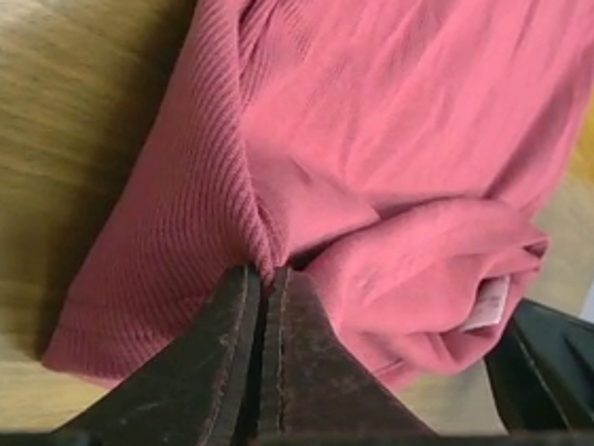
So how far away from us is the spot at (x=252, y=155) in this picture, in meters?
0.22 meters
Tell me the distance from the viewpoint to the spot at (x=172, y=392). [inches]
4 inches
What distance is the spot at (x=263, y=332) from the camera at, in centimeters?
11 centimeters
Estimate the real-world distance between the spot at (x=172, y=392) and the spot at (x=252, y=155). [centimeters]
14 centimeters
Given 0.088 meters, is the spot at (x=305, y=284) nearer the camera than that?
no
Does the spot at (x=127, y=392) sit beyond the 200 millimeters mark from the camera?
no
